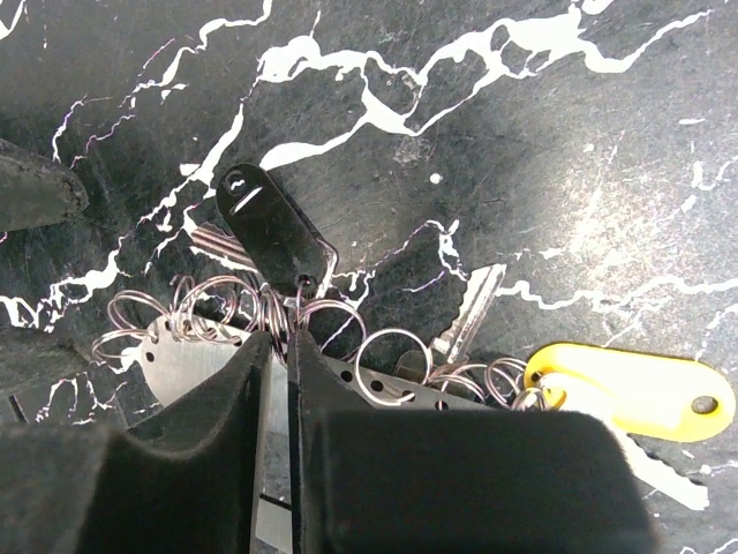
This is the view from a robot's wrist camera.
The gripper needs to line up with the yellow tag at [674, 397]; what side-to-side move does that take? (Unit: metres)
right 0.105

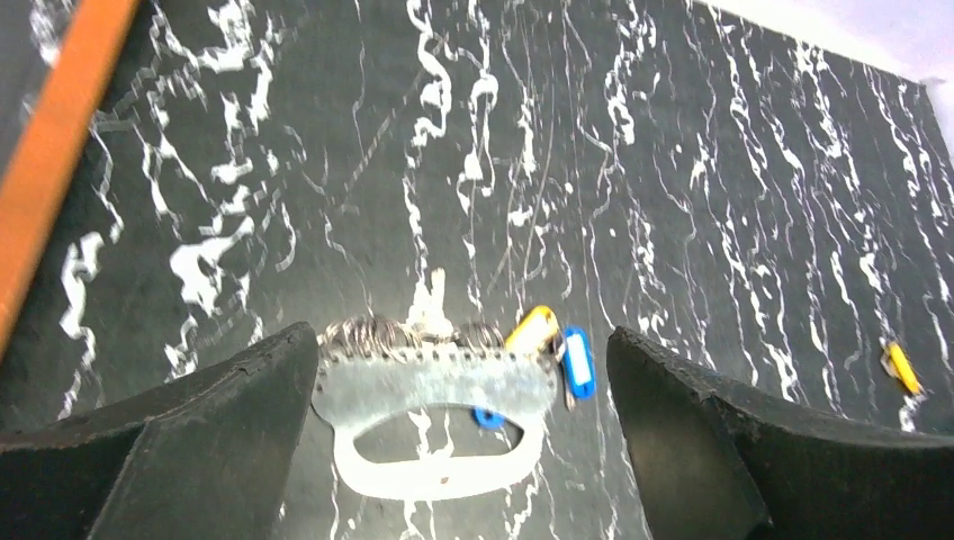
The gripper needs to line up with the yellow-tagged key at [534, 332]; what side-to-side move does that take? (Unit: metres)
right 0.046

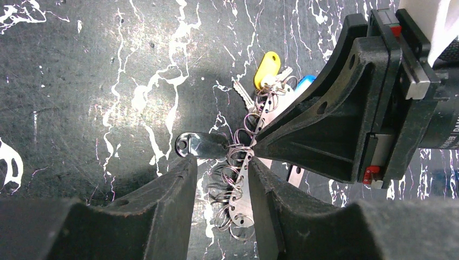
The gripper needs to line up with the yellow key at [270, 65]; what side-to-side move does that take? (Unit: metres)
right 0.050

